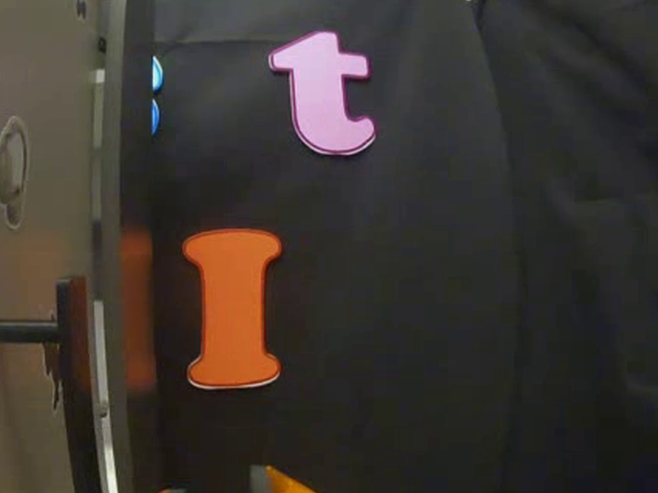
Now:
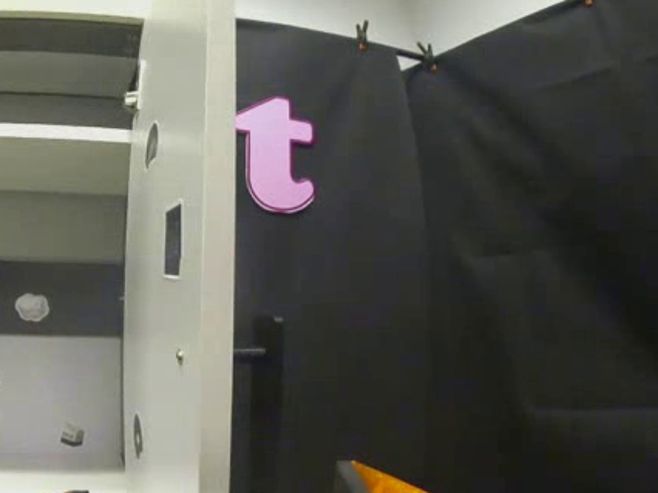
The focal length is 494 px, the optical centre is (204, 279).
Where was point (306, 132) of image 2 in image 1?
[360, 66]
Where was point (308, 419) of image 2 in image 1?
[375, 392]
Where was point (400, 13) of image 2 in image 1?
out of view
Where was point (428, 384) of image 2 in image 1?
[519, 352]
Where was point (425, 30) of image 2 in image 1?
out of view
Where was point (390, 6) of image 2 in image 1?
out of view
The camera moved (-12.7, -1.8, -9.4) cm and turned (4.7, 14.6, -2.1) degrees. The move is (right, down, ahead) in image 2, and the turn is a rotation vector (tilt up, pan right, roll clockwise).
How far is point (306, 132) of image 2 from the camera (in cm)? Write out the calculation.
In image 1: (360, 66)
Lens distortion: too large to triangulate
Depth ≈ 97.9 cm
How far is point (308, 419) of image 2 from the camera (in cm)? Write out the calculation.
In image 1: (375, 392)
Lens distortion: too large to triangulate
Depth ≈ 92.1 cm
